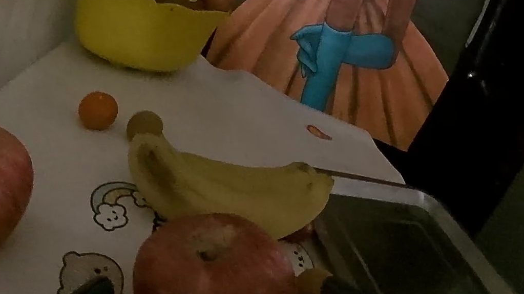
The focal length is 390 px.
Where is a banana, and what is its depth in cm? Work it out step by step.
Position in the image: (229, 190)
Edge pixels: (130, 171), (323, 208)
Size in pixels = √((323 - 130)² + (208 - 171)²) = 197 px
Actual size ≈ 12.2 cm
Distance from the camera = focal length × actual size / size in pixels = 390 × 12.2 / 197 = 24.2 cm
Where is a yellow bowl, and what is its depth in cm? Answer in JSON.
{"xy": [137, 31], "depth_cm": 38.2}
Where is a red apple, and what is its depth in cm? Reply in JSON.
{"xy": [214, 287], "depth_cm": 13.6}
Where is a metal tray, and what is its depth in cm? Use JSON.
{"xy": [409, 246], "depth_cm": 31.6}
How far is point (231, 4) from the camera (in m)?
0.44
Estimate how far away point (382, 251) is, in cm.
29.5
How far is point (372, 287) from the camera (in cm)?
25.0
